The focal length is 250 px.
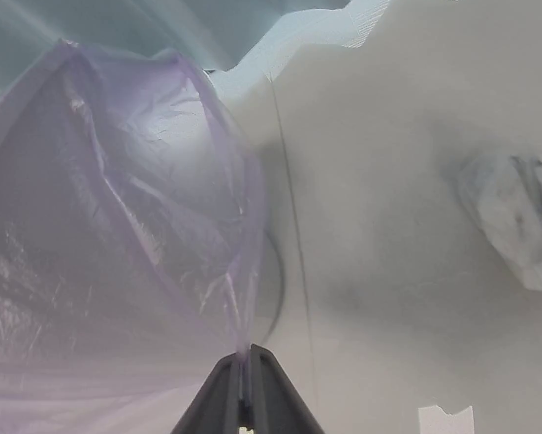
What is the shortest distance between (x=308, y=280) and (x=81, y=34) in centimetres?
50.6

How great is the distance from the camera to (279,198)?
0.29 meters

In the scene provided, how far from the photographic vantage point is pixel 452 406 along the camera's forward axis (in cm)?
13.2

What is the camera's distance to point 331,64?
0.34 meters

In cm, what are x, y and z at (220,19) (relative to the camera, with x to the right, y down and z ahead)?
(-7.5, -31.8, 34.6)

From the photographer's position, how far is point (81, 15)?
286mm

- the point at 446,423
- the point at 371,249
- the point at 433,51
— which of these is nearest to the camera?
the point at 446,423

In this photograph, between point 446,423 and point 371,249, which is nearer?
point 446,423

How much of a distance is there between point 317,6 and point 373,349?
1.584ft

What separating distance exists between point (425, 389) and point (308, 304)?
0.395 ft

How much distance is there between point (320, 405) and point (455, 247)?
0.17m

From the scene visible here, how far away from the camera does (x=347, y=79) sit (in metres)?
0.31

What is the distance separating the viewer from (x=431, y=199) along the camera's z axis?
7.92 inches

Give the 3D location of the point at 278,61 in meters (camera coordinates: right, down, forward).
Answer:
(0.018, -0.277, 0.415)

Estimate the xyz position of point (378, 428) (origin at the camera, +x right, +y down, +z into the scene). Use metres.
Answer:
(0.085, 0.159, 0.150)

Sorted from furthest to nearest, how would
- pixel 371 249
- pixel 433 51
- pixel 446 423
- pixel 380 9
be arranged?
pixel 380 9
pixel 433 51
pixel 371 249
pixel 446 423

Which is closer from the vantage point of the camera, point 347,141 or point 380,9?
point 347,141

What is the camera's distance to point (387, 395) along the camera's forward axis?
6.26 inches

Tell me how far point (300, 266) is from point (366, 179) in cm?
10.6

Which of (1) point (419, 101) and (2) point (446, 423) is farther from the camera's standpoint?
(1) point (419, 101)

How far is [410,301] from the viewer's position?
18.1cm

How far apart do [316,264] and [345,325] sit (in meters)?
0.06

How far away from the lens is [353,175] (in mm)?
252
